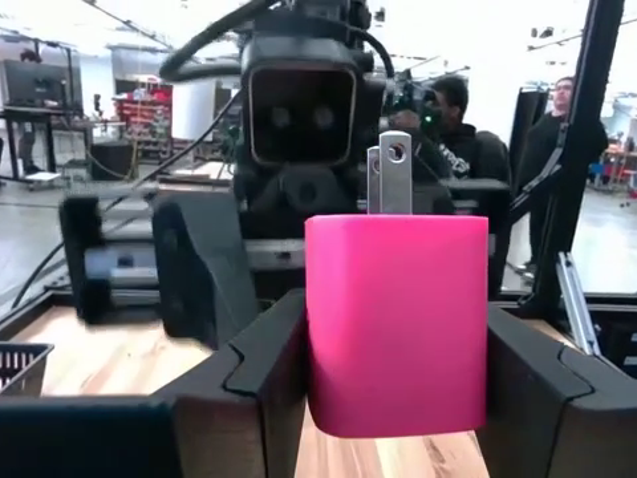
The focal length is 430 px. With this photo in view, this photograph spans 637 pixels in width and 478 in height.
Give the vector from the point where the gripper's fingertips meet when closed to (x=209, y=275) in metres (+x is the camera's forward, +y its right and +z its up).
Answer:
(0.035, -0.052, 0.008)

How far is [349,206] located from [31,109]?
5.546 m

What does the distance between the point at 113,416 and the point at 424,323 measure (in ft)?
0.188

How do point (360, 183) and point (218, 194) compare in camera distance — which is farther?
point (360, 183)

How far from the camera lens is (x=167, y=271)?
0.524ft

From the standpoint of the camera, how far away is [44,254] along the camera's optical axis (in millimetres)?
3247

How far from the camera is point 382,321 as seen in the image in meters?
0.080

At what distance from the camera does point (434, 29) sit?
14.070 ft

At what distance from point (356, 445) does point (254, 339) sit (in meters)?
0.356

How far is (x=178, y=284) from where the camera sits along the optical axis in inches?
6.28

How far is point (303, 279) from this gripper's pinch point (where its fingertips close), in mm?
80

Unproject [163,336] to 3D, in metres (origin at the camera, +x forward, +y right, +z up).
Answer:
(0.564, -0.199, -0.126)

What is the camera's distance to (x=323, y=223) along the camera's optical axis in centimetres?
8.3

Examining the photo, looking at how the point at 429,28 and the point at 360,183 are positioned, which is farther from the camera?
the point at 429,28

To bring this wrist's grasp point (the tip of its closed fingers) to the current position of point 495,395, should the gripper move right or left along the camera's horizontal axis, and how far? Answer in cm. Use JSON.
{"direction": "right", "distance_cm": 1.8}

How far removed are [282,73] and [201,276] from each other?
8.4 centimetres

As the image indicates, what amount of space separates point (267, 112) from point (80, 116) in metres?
5.449

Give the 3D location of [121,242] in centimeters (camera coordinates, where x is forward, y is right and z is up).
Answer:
(17.2, -7.7, -0.1)

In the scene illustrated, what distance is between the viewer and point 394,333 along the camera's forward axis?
0.080 metres

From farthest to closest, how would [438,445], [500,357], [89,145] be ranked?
[89,145] → [438,445] → [500,357]

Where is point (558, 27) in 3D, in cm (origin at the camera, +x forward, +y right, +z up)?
(411.6, 237.9, 210.3)

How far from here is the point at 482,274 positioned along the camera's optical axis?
82 mm

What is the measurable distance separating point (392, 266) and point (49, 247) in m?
3.889

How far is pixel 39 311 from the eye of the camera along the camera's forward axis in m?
0.605

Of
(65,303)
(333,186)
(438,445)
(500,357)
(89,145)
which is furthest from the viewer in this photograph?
(89,145)

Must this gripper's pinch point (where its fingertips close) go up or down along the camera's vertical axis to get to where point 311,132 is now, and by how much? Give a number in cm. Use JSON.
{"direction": "up", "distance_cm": 6.6}

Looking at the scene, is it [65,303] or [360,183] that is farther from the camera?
[65,303]
